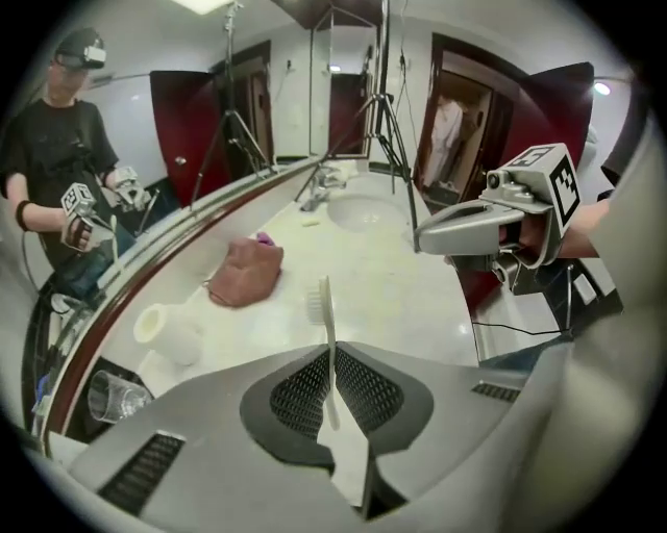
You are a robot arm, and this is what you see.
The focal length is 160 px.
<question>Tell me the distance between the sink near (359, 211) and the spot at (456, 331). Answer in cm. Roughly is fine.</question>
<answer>65 cm</answer>
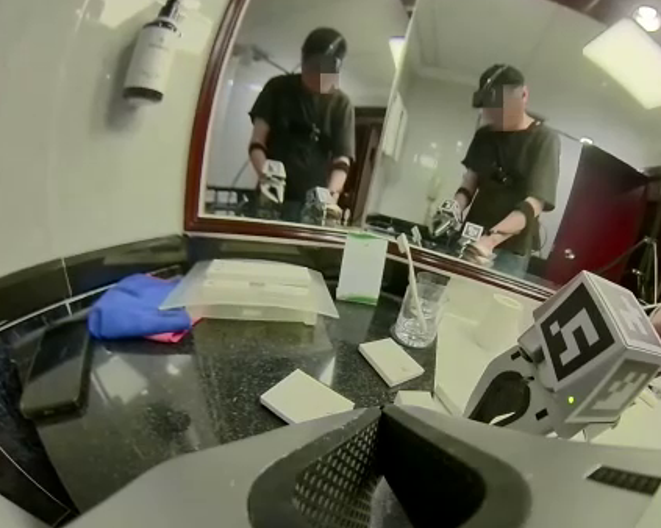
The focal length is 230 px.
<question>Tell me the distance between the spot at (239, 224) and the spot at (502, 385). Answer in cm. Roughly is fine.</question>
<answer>52 cm</answer>
